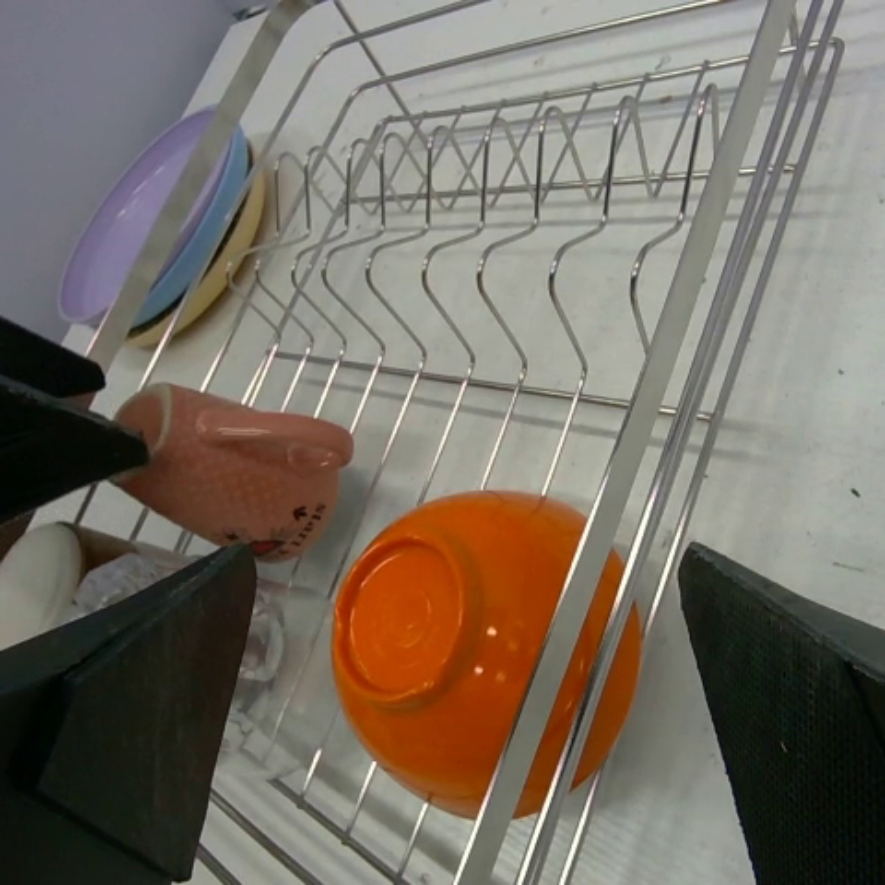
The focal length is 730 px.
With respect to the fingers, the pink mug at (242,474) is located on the left.
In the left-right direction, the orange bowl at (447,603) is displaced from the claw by 0.5 cm to the left.
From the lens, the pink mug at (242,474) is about 30.8 cm away.
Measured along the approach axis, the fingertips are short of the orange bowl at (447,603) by 2.4 cm.
